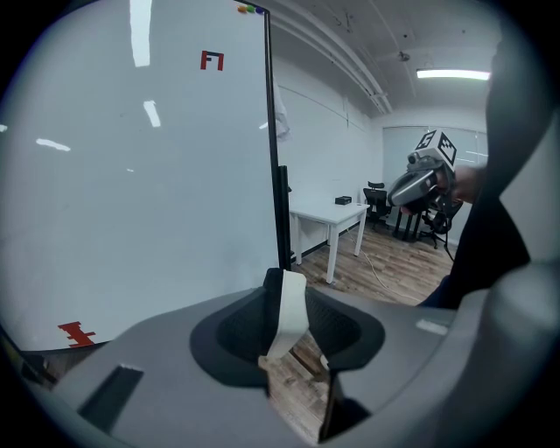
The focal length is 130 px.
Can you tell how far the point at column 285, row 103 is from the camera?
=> ~45.5 inches
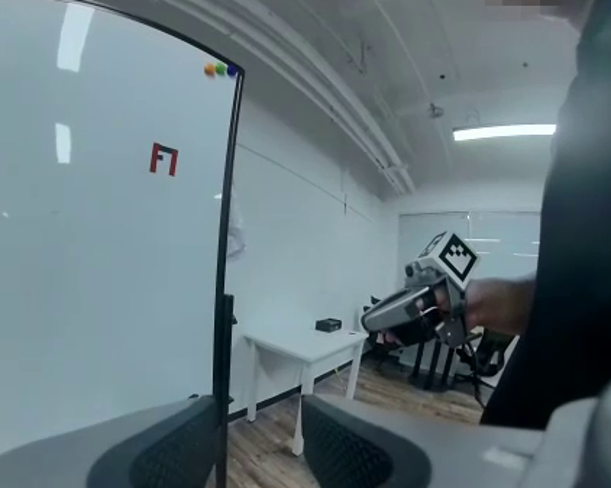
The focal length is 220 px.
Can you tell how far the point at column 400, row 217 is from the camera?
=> ~145.9 inches
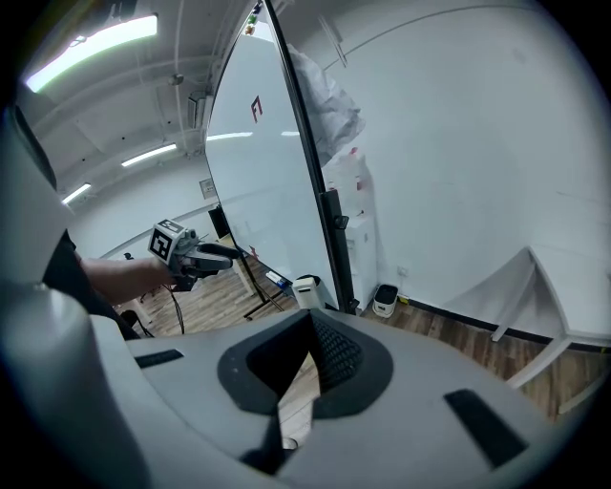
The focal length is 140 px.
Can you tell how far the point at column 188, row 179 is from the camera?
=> ~131.8 inches
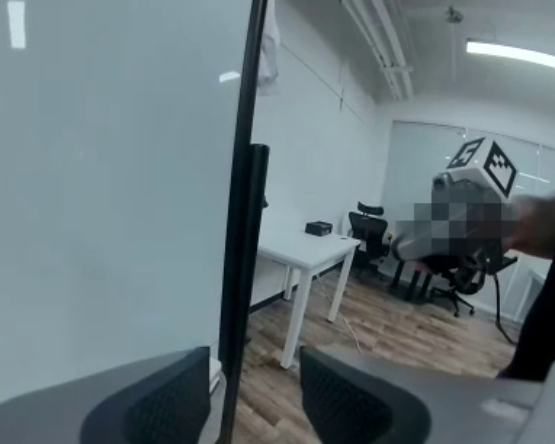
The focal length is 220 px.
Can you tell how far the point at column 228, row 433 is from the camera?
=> ~12.2 inches
